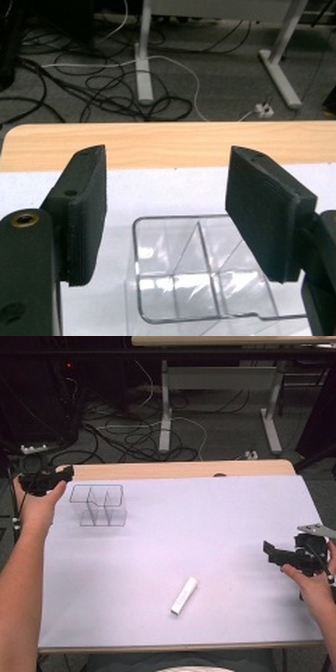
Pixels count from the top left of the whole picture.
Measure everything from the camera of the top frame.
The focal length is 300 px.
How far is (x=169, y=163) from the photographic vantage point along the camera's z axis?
38.0 cm

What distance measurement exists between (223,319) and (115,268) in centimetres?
12.8

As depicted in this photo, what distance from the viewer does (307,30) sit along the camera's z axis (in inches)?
84.31

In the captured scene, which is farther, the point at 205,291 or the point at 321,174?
the point at 321,174

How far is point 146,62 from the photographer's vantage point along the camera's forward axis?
5.030 feet

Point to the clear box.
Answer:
(207, 273)

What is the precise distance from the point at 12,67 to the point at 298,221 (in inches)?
58.18

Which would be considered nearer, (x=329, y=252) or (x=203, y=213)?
(x=329, y=252)

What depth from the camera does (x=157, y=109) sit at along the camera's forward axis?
53.63 inches

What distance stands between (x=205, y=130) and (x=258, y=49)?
5.397ft

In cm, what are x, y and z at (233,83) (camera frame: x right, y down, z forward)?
(33.4, -43.7, 159.4)

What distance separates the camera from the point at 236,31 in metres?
1.983

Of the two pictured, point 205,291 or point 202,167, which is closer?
point 205,291

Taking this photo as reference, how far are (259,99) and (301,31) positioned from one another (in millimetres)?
948

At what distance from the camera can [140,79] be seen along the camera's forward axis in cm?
144.0

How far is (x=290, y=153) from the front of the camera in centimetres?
42.6

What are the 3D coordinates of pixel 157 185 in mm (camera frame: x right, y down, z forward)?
(-12, 19, 330)

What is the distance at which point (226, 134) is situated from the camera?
42.9 centimetres
